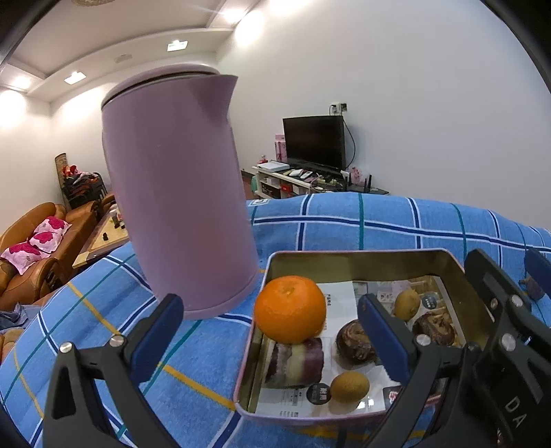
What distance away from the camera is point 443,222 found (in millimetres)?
214

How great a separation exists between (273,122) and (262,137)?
37.9 cm

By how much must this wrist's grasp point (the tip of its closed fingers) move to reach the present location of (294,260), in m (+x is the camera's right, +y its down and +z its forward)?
(0.025, -0.011, 0.076)

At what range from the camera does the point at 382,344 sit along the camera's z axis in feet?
0.242

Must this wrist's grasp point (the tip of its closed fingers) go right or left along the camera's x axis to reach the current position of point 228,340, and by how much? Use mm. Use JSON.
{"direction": "left", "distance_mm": 37}

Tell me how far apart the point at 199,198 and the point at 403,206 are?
253 mm

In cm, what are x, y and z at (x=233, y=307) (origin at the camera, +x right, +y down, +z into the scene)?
(-3.8, 7.4, 20.8)

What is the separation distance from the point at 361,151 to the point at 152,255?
1.674 m

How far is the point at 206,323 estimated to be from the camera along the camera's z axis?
192 mm

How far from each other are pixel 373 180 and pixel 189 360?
5.444ft

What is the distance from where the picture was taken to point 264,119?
2510mm

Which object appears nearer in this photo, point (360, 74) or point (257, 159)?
point (360, 74)

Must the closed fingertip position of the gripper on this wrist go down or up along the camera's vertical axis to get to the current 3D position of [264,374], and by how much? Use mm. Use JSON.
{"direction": "down", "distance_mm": 74}

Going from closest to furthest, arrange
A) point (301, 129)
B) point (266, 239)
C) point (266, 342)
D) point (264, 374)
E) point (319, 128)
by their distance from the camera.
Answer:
point (264, 374), point (266, 342), point (266, 239), point (319, 128), point (301, 129)

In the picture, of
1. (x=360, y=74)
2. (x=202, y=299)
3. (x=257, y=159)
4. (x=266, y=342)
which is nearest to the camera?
(x=266, y=342)

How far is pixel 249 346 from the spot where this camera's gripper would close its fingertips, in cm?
3.9

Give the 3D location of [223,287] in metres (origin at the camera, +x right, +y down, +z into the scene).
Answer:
(-0.045, 0.050, 0.196)

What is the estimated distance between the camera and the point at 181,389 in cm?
12.4

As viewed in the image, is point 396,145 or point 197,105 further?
point 396,145

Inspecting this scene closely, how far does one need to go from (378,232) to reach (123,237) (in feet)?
4.649

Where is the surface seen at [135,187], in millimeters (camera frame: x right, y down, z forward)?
(-104, -37, 137)

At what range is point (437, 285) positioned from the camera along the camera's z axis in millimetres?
180

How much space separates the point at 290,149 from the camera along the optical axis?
202.2 cm

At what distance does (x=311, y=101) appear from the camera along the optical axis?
1.689 m

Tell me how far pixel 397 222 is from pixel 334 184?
1.311 m

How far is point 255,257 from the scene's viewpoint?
0.800 ft

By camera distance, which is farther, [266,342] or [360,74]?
[360,74]
